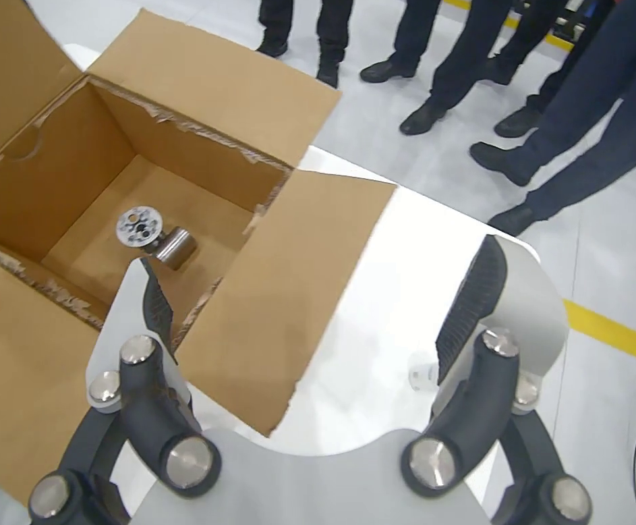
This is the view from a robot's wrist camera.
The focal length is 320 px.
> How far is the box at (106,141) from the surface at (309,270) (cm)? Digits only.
39.8
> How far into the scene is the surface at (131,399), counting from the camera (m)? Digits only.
0.077
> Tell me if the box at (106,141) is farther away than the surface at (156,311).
yes
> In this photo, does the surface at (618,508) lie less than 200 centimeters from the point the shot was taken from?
yes
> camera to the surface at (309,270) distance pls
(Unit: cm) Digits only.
26.4
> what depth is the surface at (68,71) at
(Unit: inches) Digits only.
14.3
